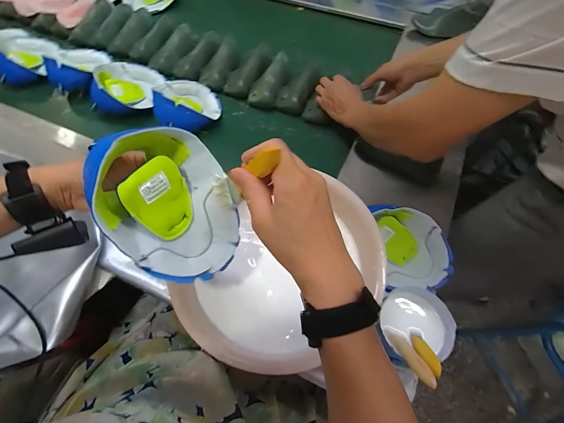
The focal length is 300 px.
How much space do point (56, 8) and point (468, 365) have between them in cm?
191.6

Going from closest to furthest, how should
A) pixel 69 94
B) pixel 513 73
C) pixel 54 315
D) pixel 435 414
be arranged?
pixel 513 73 → pixel 54 315 → pixel 69 94 → pixel 435 414

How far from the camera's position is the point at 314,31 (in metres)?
1.02

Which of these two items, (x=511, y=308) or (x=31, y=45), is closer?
(x=31, y=45)

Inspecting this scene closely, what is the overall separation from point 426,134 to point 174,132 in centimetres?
30.8

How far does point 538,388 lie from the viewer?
1.07m

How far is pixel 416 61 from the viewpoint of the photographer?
0.61 metres

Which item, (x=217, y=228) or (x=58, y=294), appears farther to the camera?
(x=58, y=294)

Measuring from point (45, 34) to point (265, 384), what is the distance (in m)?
1.21

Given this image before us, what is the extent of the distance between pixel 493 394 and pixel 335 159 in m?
1.03

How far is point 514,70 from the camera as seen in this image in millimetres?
279

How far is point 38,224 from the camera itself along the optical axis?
0.34 meters

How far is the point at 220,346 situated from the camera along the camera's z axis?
0.38 m

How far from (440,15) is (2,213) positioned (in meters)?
1.16

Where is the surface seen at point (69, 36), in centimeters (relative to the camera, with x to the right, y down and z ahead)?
(-66.8, -54.9, 93.5)

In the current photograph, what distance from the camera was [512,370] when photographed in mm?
1083

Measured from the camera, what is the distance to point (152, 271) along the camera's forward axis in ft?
1.05

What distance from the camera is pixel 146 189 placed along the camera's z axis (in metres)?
0.32

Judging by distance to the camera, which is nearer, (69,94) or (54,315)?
(54,315)

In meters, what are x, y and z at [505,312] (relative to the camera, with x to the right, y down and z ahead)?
(0.872, 0.395, 1.163)

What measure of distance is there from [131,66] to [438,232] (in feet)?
2.81

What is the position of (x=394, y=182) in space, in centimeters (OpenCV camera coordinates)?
(25.2, -6.5, 66.8)

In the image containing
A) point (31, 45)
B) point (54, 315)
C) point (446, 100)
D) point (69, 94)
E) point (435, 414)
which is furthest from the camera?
point (435, 414)
